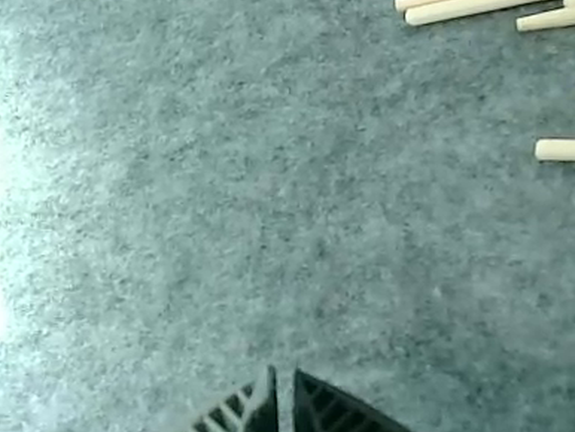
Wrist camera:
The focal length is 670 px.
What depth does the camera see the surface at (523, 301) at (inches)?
The distance between the camera and the surface at (523, 301) comes out to 6.4 inches.
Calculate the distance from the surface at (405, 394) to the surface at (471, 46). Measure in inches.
Measured in 3D, the distance from the surface at (405, 394) to the surface at (471, 46) is 4.2 inches.
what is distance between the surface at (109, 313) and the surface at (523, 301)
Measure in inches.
Measured in 3D, the distance from the surface at (109, 313) to the surface at (523, 301) is 4.8 inches.
